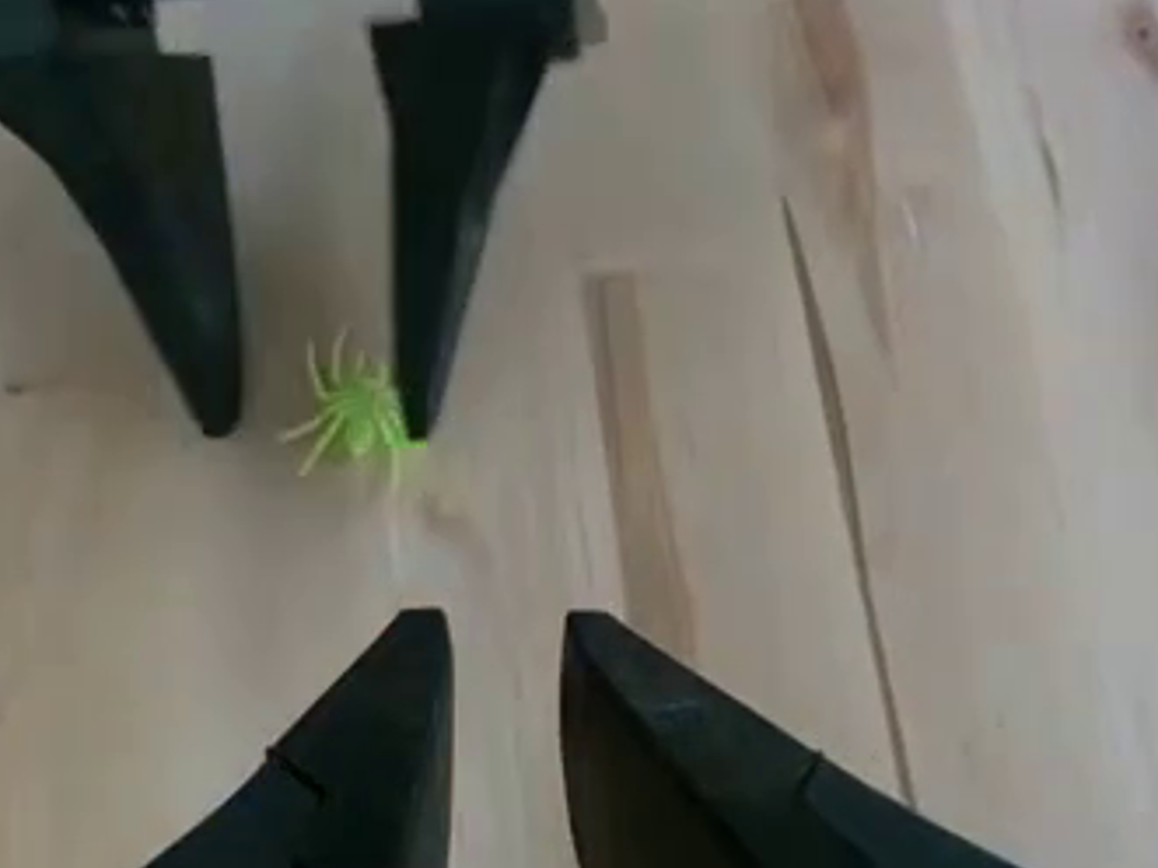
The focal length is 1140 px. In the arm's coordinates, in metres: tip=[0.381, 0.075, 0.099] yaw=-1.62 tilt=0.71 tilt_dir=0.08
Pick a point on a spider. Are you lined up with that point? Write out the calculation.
Spider: at (351, 414)
Going straight down, the gripper lands at: (542, 775)
Offset right in the picture ≈ -0.035 m
Offset up in the picture ≈ 0.069 m
Picture right, in the arm's axes = (cos(yaw), sin(yaw)) = (cos(-1.62), sin(-1.62)) = (-0.049, -0.999)
Picture up, in the arm's axes = (-sin(yaw), cos(yaw)) = (0.999, -0.049)
Move = offset right * picture right + offset up * picture up = -0.035 * (-0.049, -0.999) + 0.069 * (0.999, -0.049) = (0.071, 0.032) m
New position = tip + move = (0.381, 0.075) + (0.071, 0.032) = (0.452, 0.107) m
Length of the move = sqrt(0.071^2 + 0.032^2) = 0.078 m
Lined up (within 0.02 m)? 0.078 >= 0.02, so no
